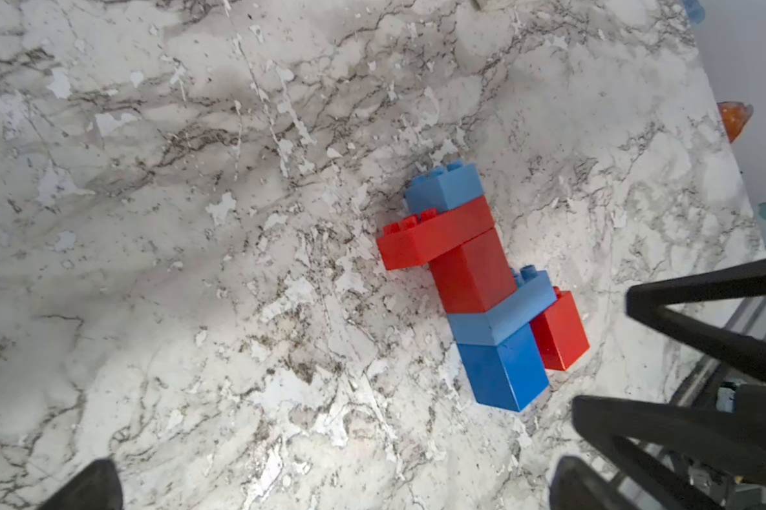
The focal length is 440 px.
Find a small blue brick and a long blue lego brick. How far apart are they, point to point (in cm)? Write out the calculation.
Small blue brick: pixel (441, 190), depth ≈ 24.2 cm
Long blue lego brick: pixel (488, 327), depth ≈ 24.5 cm
Offset in the image plane ≈ 7.7 cm
Depth offset = 24.5 - 24.2 = 0.3 cm
Straight-line distance = √(offset in the image plane² + depth offset²) = √(7.7² + 0.3²) = 7.7 cm
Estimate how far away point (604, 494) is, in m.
0.072
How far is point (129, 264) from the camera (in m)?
0.191
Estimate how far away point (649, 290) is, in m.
0.182
